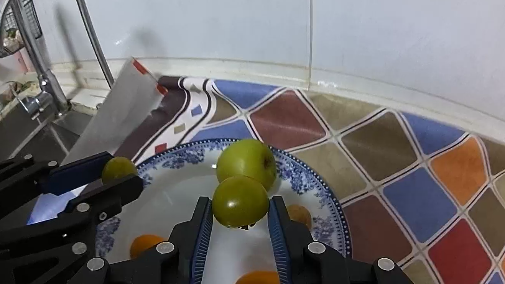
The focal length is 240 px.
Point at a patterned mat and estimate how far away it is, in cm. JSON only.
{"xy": [428, 183], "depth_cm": 18.1}
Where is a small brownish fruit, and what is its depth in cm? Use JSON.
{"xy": [300, 214], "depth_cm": 16.0}
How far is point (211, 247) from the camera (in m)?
0.170
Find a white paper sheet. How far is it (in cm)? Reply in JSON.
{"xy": [122, 109], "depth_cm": 27.1}
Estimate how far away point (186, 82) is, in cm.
28.9
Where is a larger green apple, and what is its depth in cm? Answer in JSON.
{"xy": [247, 161], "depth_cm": 17.6}
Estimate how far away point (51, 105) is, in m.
0.390
